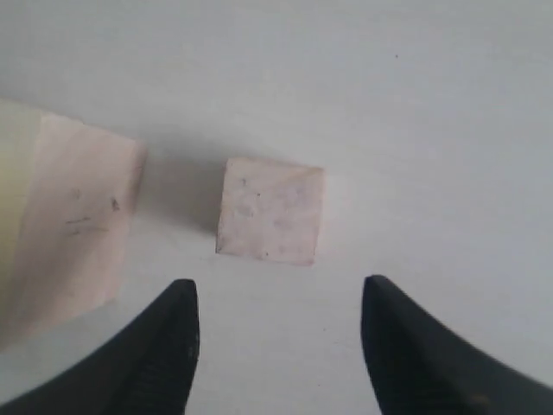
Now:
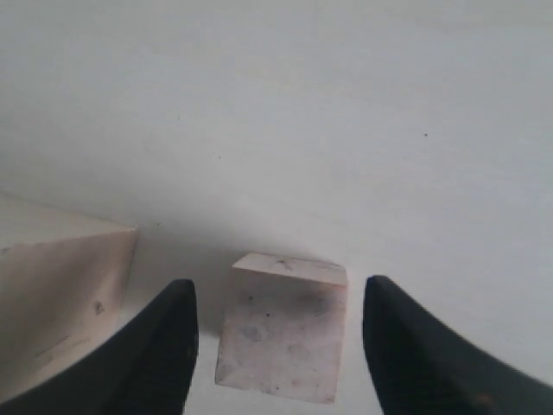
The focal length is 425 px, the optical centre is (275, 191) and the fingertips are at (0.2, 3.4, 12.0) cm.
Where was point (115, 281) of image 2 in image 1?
[127, 187]
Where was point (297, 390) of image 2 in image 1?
[283, 255]
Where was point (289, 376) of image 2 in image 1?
[276, 244]
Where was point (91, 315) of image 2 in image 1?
[108, 207]
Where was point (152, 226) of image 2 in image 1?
[158, 146]
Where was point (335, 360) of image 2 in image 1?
[314, 229]
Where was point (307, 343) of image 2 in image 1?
[291, 217]
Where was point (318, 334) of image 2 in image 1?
[300, 209]
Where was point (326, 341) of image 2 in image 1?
[306, 215]
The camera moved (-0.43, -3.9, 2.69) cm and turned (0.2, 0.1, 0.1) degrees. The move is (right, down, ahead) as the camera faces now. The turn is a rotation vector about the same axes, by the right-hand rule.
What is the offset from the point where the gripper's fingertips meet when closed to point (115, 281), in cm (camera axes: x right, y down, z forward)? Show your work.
Same point in image 1: (127, 187)
Lens distortion: small
With the camera's turn undone = (127, 187) rotated by (-0.2, -0.1, -0.1) degrees = (126, 189)
Parallax in y = 189 − 281 = -92 px
Pixels from centre = 189 − 191 = -2 px
Depth = (focal length × move down − pixels from centre × move ahead) / parallax = (425 × (-3.9) − (-2) × 2.69) / (-92) = (-1657.5 − (-5.38)) / (-92) = -1652.12 / (-92) = 18.0 cm
Right of the camera = (x − centre x) × depth / focal length = (115 − 275) × 18.0 / 425 = -6.8 cm
Down from the camera = (y − centre y) × depth / focal length = (281 − 191) × 18.0 / 425 = 3.8 cm
Offset = (right, down, depth) − fingertips = (-6.8, 3.8, 18.0) − (0.2, 3.4, 12.0) = (-7.0, 0.4, 6.0) cm
Would closing now pinch that exact spot? no
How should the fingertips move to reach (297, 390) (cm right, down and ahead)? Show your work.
Same point in image 1: (283, 255)
Lens distortion: small
With the camera's turn undone = (283, 255) rotated by (-0.2, -0.1, -0.1) degrees = (282, 257)
Parallax in y = 257 − 390 = -133 px
Pixels from centre = 257 − 191 = 66 px
Depth = (focal length × move down − pixels from centre × move ahead) / parallax = (425 × (-3.9) − 66 × 2.69) / (-133) = (-1657.5 − 177.54) / (-133) = -1835.04 / (-133) = 13.8 cm
Right of the camera = (x − centre x) × depth / focal length = (297 − 275) × 13.8 / 425 = 0.7 cm
Down from the camera = (y − centre y) × depth / focal length = (390 − 191) × 13.8 / 425 = 6.5 cm
Offset = (right, down, depth) − fingertips = (0.7, 6.5, 13.8) − (0.2, 3.4, 12.0) = (0.5, 3.1, 1.8) cm
Would closing now pinch that exact spot? no
